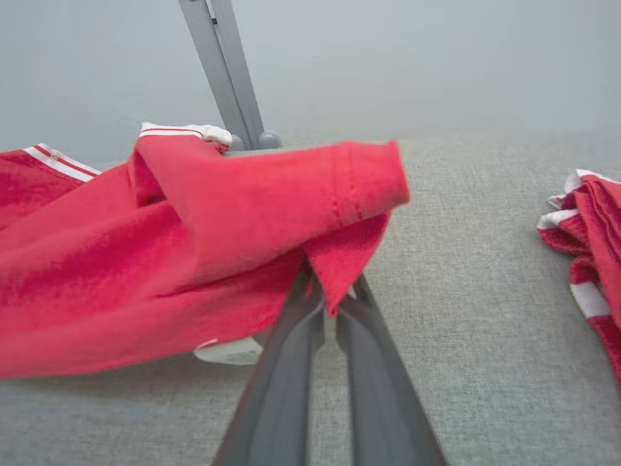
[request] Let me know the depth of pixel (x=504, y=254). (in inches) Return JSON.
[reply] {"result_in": 7.9}
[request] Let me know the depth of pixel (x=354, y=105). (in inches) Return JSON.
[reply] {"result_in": 23.0}
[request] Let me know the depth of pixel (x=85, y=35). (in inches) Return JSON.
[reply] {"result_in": 20.4}
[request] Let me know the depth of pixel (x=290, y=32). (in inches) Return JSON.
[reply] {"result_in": 19.9}
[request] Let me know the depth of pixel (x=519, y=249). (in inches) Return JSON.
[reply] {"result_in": 8.0}
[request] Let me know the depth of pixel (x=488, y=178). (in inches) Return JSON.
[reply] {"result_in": 10.2}
